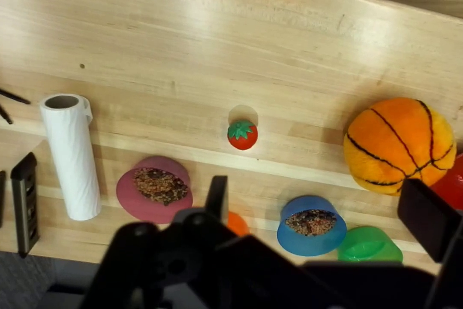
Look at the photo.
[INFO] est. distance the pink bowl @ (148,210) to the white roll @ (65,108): 0.212 m
